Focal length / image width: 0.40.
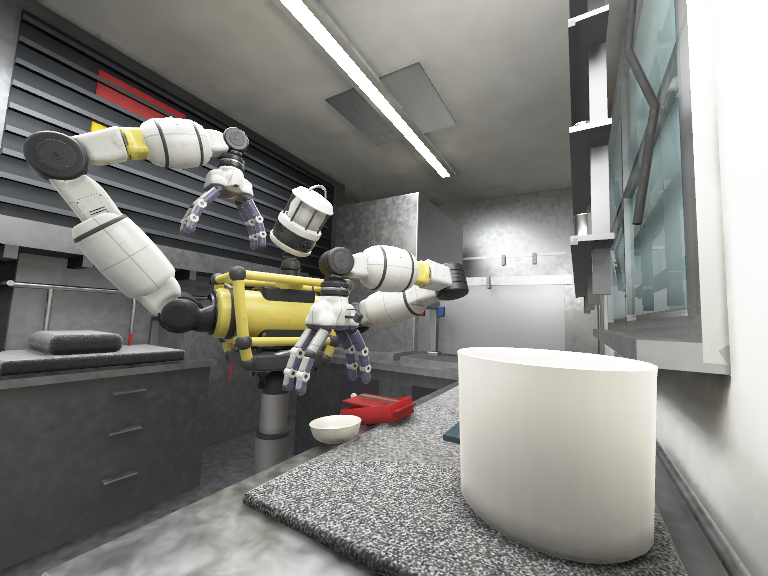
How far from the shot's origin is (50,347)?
1.755 meters

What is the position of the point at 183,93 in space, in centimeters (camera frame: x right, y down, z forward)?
(-160.6, -155.8, 261.1)

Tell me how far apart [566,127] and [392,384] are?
270.6cm

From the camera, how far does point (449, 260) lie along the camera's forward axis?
12.523ft

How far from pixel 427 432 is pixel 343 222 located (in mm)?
2847

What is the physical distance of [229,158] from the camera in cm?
110.7

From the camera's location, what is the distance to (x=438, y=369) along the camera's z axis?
2276mm

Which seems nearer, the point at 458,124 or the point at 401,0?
the point at 401,0

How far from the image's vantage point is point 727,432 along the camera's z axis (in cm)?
67.2

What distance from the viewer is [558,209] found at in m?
4.194

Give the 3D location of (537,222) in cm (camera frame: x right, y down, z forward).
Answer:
(202.8, -86.5, 430.7)

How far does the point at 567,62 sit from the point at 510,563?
2.777 meters

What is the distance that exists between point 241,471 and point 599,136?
303.8cm

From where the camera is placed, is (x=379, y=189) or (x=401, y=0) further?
(x=379, y=189)

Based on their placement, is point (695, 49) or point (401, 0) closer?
point (695, 49)

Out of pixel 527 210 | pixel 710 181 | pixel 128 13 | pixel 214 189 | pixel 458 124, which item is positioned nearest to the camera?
pixel 710 181

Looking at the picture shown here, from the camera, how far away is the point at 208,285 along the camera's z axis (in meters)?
3.018

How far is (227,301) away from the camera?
1106mm

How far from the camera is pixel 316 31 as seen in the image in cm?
196.9

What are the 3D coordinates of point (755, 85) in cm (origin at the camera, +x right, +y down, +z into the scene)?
(62.9, -34.3, 55.2)

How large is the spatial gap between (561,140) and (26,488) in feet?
14.570

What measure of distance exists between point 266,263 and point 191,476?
6.092ft

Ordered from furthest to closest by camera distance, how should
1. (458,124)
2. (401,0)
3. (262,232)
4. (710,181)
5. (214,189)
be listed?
(458,124) → (401,0) → (262,232) → (214,189) → (710,181)
